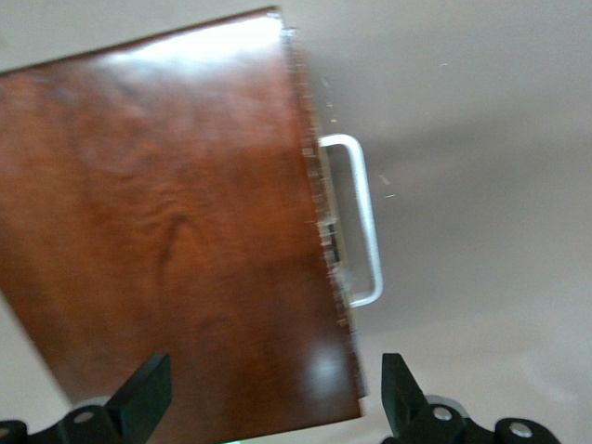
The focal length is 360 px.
Along the viewing direction, how far away is point x=84, y=206, in inches? Round it. Format: JSON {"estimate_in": 10}
Point x=335, y=394 — depth, in inches? Round it. Format: JSON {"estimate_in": 13}
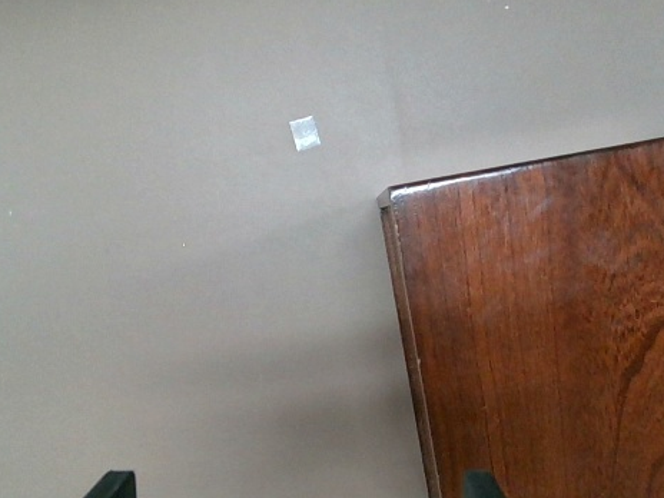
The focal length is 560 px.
Along the viewing direction, how far away is point x=56, y=374, in inches? Round it. Format: JSON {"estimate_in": 23}
Point x=201, y=55 — depth, in inches? Round it. Format: JSON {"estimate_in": 22}
